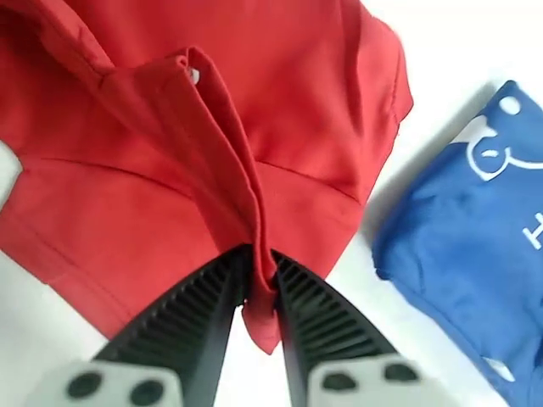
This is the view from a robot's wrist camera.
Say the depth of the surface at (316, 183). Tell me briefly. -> Close to 21.5 centimeters.
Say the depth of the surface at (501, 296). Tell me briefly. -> Close to 23.8 centimeters.
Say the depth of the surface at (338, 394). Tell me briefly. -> Close to 7.0 centimeters.
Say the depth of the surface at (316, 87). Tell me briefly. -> Close to 20.9 centimeters.
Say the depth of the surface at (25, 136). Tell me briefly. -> Close to 19.1 centimeters.
